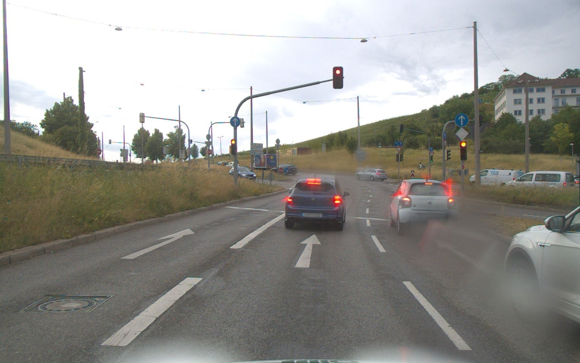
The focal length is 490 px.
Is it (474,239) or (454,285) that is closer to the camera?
(454,285)

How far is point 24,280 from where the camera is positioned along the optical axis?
281 inches

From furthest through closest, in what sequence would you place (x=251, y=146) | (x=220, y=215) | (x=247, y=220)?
1. (x=251, y=146)
2. (x=220, y=215)
3. (x=247, y=220)

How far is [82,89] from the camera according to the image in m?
55.8

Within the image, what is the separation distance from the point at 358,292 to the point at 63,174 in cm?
1042

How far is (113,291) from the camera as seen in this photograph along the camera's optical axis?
6.49 meters

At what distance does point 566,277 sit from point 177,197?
15.3m

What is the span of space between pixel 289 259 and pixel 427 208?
5608 millimetres

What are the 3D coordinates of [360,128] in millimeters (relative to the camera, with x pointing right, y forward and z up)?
(10335, 76840, 7495)

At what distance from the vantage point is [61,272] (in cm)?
768

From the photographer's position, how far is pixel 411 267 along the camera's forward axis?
8.43 m

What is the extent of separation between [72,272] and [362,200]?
23241 millimetres

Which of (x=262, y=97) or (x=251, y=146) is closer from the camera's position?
(x=262, y=97)

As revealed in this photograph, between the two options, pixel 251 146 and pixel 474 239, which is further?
pixel 251 146

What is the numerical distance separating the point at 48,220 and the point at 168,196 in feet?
24.8

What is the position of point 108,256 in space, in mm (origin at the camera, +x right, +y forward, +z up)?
(-3445, 9016, -1377)

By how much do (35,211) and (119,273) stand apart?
343cm

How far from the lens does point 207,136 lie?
2099 inches

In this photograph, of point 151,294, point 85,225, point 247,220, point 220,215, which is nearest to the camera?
point 151,294

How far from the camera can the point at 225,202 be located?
893 inches

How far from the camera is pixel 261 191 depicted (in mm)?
29239

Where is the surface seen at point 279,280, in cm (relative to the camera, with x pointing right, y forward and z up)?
(-23, 726, -145)

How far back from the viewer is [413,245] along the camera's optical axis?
11.4m
